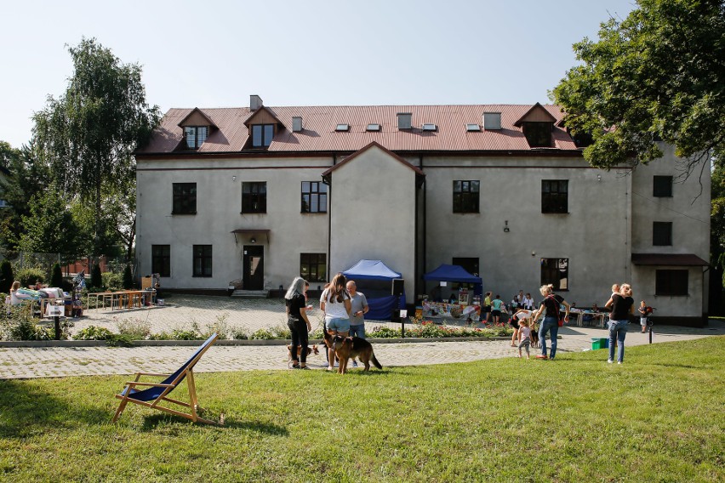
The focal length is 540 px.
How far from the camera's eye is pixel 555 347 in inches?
500

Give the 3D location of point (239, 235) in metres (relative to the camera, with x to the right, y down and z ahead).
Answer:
(-7.08, -0.32, 30.97)

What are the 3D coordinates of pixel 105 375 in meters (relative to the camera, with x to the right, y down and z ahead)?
(-4.61, 2.40, 9.63)

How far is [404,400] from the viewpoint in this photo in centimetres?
780

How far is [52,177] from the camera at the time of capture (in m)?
33.0

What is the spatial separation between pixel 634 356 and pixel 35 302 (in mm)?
18868

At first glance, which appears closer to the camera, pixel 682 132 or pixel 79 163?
pixel 682 132

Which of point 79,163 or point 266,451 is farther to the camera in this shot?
point 79,163

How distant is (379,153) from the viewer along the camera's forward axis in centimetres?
2617

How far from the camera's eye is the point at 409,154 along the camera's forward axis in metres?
30.3

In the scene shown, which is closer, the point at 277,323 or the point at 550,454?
the point at 550,454

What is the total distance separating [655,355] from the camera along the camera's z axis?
12.8 meters

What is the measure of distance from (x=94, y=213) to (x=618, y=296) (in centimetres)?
3473

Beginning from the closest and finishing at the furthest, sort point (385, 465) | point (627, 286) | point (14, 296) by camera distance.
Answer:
point (385, 465), point (627, 286), point (14, 296)

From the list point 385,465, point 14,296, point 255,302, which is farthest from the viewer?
point 255,302

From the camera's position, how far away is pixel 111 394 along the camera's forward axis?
310 inches

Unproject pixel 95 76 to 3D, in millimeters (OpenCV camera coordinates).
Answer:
(-16100, -9937, 32469)

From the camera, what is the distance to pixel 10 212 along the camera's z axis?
45.1m

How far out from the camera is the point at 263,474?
5246 millimetres

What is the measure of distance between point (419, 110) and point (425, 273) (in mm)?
11286

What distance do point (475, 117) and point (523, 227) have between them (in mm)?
8213

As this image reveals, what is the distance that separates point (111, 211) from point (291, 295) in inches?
1844

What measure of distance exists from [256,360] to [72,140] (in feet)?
86.2
